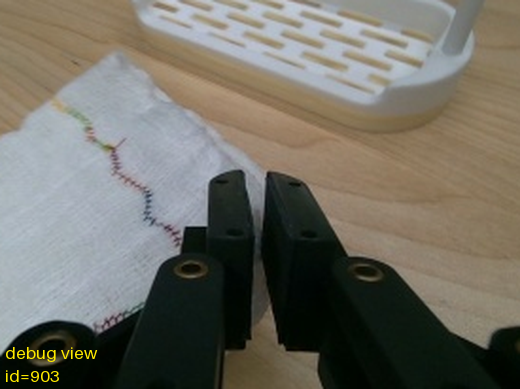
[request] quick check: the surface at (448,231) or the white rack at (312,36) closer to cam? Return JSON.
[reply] {"estimate": "surface at (448,231)"}
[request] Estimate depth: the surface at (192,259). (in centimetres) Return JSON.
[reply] {"estimate_cm": 7.3}
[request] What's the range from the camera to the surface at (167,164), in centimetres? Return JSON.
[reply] {"estimate_cm": 15.8}
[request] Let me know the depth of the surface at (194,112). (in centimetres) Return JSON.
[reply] {"estimate_cm": 18.5}
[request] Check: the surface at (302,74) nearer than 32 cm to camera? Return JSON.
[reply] {"estimate": true}
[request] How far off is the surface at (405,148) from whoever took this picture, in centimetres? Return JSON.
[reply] {"estimate_cm": 17.2}
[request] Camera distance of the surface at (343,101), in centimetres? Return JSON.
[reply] {"estimate_cm": 17.0}
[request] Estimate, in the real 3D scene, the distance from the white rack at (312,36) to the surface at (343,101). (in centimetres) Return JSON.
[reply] {"estimate_cm": 4.5}
